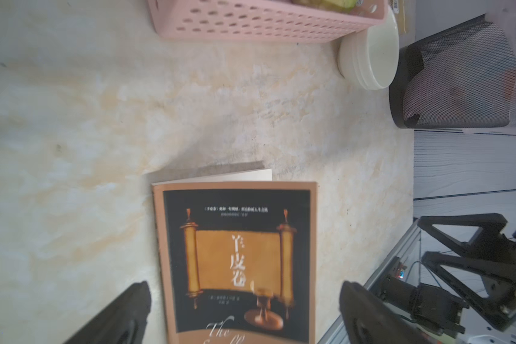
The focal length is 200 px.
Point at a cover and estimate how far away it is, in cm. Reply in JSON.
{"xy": [237, 230], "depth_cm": 18.7}
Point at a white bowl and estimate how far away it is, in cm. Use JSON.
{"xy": [354, 65], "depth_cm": 30.3}
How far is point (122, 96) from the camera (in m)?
0.175
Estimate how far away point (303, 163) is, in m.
0.316
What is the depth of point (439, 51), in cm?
40.4
